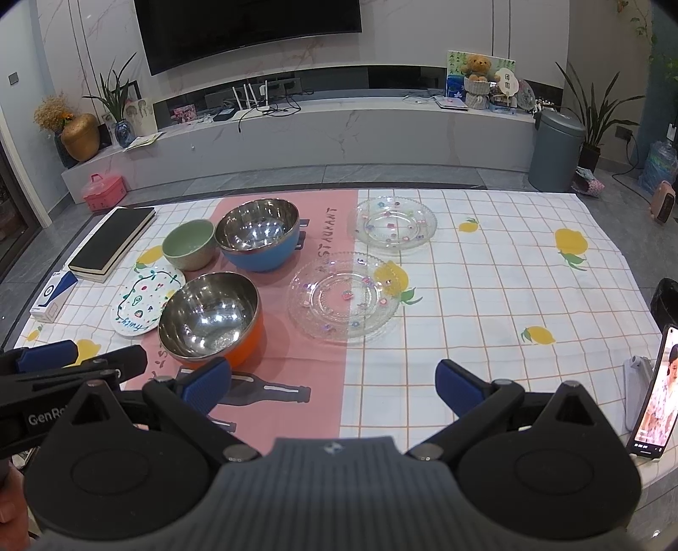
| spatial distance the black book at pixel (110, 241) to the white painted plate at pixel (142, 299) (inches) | 8.7 |
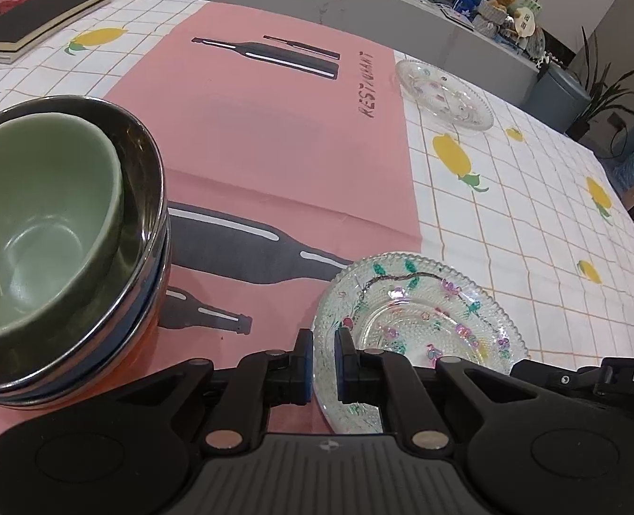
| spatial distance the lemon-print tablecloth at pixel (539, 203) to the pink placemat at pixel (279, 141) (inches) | 12.2 |
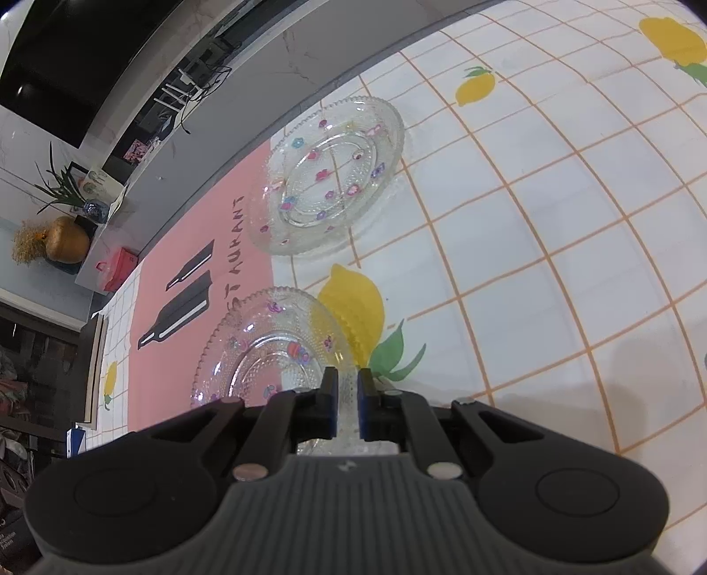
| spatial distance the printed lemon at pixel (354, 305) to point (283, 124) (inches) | 49.1 |
